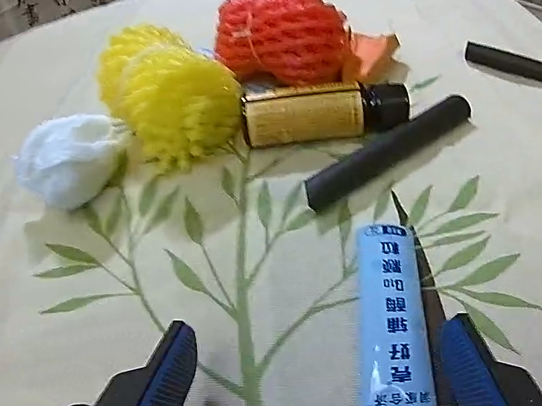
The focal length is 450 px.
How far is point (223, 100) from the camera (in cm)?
18.1
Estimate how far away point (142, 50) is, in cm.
18.1
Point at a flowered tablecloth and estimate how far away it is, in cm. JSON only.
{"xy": [22, 322], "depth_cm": 14.1}
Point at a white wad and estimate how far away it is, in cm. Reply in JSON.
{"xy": [67, 163], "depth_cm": 15.7}
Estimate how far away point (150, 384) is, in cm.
8.5
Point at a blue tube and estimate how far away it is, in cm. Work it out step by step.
Pixel: (400, 367)
Edges: (359, 375), (432, 367)
Size in the image = √((432 − 359)² + (375 − 367)²) = 73 px
Real size ≈ 2.0 cm
Depth = focal length × real size ÷ size in the image = 450 × 2.0 ÷ 73 = 12.3 cm
